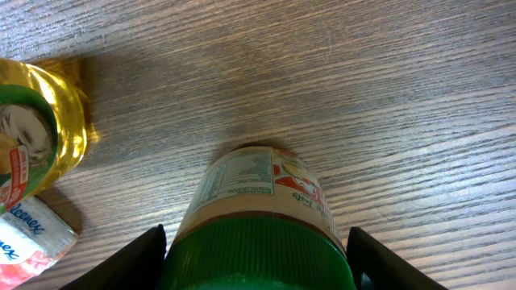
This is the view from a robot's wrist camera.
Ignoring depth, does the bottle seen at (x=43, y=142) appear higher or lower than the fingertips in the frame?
higher
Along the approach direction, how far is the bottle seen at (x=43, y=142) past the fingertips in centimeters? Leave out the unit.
2.8
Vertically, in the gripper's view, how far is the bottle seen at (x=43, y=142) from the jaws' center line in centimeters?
2.6 up
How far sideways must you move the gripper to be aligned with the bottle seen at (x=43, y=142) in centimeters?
9.0 left
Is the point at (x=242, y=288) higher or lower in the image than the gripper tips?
lower
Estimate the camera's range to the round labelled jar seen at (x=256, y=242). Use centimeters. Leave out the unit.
6.8
